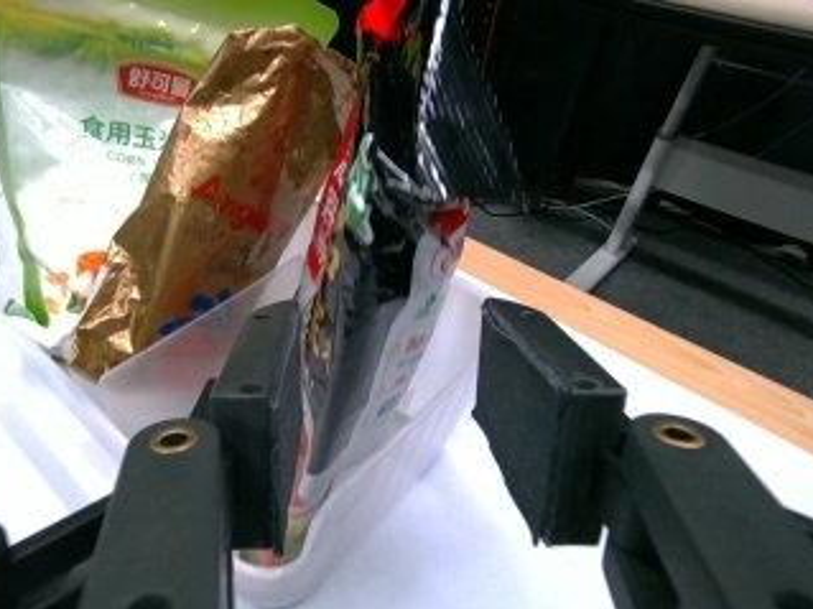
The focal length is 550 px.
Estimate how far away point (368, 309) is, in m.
0.117
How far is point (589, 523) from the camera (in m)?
0.078
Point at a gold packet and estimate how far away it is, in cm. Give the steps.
Pixel: (202, 235)
Edge pixels: (145, 347), (310, 39)
Size in pixels = √((310 − 145)² + (347 − 39)²) = 349 px
Physical size ≈ 14.4 cm
Depth = focal length × physical size / size in pixels = 550 × 14.4 / 349 = 22.7 cm
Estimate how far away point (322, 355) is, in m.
0.134
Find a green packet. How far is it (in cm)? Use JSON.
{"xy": [90, 64], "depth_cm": 25.6}
